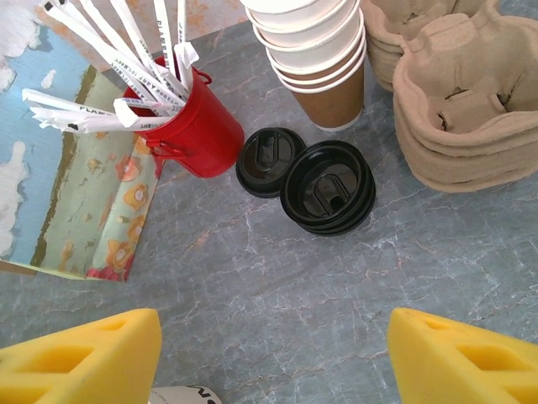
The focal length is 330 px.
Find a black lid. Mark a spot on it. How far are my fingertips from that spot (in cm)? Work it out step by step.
Where the fingertips would meet: at (273, 323), depth ≈ 9.3 cm
Black lid: at (271, 149), depth ≈ 38.2 cm
Forward = object depth - fingertip depth = 38.2 - 9.3 = 28.9 cm
Right of the fingertips ≈ -0.1 cm
Down from the fingertips ≈ -9.3 cm
Total distance = sqrt(forward^2 + right^2 + down^2) = sqrt(28.9^2 + (-0.1)^2 + (-9.3)^2) = 30.4 cm
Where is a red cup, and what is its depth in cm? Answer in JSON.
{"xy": [203, 138], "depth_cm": 35.7}
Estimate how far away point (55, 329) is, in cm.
42.2
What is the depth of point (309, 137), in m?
0.388
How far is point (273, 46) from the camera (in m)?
0.256
